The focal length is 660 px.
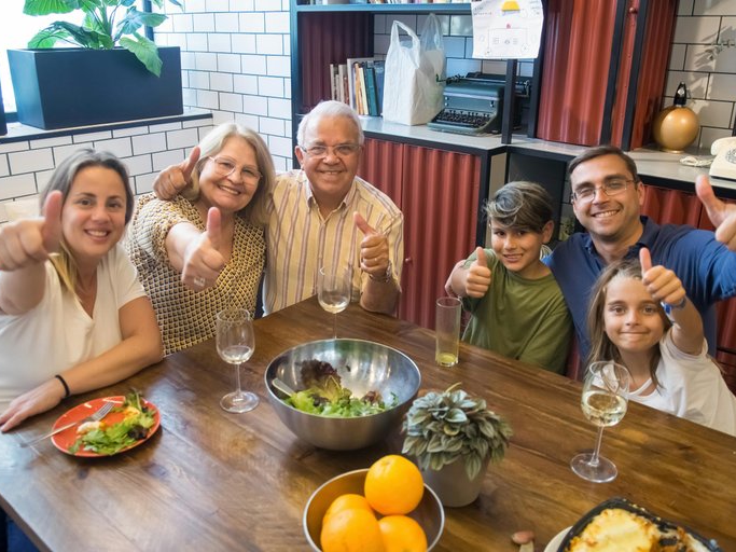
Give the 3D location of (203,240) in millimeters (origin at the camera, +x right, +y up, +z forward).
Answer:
(-381, 81, 1528)

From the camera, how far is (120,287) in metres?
1.63

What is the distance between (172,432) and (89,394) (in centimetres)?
26

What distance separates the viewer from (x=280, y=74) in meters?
3.54

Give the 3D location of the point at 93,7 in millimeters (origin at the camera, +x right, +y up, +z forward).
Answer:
(-1357, 1327, 3260)

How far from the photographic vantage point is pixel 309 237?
2125 mm

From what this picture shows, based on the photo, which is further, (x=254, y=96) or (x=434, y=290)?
(x=254, y=96)

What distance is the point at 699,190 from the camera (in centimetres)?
154

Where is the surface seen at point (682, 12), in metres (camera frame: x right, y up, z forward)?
(1.24, 1.04, 2.62)

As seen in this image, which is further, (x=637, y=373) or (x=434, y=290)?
(x=434, y=290)

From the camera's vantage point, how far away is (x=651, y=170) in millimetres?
2358

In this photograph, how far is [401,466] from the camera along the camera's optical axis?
3.39 ft

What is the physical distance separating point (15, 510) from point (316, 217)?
48.9 inches

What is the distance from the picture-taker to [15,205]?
2883 millimetres

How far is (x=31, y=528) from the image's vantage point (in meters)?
1.08

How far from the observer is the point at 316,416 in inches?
47.1

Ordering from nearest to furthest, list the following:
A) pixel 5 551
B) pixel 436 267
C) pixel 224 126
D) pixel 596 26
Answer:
1. pixel 5 551
2. pixel 224 126
3. pixel 596 26
4. pixel 436 267

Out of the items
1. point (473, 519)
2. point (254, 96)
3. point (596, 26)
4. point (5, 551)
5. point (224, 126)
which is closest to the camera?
point (473, 519)

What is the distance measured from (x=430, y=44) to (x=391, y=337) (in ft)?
6.20

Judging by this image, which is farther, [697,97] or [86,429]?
[697,97]

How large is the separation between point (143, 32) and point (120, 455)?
3.43m

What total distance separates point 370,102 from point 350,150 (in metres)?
1.38

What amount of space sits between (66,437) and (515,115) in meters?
2.38
